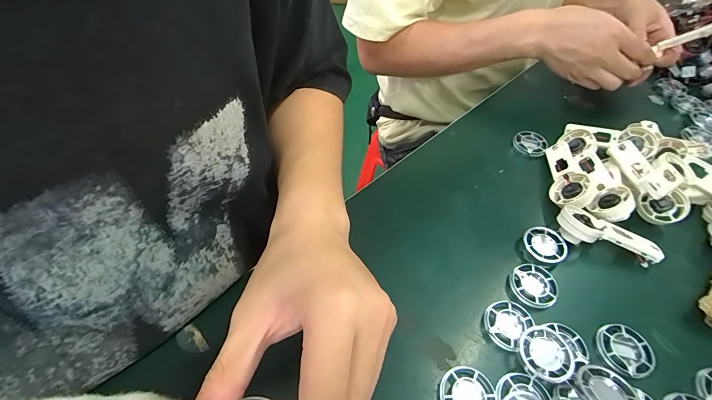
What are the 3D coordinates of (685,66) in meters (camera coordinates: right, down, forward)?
(0.491, -0.200, 0.523)

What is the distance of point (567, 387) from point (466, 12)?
0.469m

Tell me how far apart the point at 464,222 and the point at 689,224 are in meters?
0.235

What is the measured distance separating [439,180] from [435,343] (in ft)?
0.586

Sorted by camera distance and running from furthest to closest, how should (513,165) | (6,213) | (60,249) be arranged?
1. (513,165)
2. (60,249)
3. (6,213)

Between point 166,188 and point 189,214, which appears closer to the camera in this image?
point 166,188

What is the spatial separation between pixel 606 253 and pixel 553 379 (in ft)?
0.534

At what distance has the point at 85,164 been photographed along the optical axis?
0.167 m

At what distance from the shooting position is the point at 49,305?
18.2 cm

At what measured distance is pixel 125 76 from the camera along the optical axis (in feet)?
0.522

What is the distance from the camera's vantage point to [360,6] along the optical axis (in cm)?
45.8

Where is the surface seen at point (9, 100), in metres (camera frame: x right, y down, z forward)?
(-0.133, -0.038, 0.135)

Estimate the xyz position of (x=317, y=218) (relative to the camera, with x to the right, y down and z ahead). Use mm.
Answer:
(-25, 12, 226)

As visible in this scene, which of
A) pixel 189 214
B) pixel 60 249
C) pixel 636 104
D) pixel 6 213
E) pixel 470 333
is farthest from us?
pixel 636 104

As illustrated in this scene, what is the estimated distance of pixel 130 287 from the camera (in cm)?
21.7

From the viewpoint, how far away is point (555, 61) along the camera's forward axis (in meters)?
0.444

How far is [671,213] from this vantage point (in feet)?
1.162

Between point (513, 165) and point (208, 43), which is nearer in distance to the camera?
point (208, 43)

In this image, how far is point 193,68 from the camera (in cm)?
18.7

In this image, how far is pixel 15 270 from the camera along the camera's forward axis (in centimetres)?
16.4

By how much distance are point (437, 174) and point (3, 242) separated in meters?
0.348

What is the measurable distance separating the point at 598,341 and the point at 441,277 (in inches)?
5.10

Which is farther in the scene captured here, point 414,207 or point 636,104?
point 636,104
